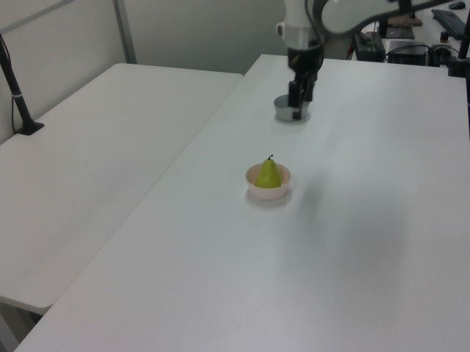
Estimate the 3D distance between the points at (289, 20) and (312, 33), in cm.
5.6
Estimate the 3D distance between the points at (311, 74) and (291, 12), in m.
0.16
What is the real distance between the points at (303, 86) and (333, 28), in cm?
20.6
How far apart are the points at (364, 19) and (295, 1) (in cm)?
16.4
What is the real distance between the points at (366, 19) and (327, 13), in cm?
7.0
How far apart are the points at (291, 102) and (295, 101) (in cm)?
1.0
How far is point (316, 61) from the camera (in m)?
1.00
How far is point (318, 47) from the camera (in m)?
1.00
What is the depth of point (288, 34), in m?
0.97
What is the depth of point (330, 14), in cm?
81.9
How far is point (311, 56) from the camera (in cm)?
98.4
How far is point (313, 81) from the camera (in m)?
1.07
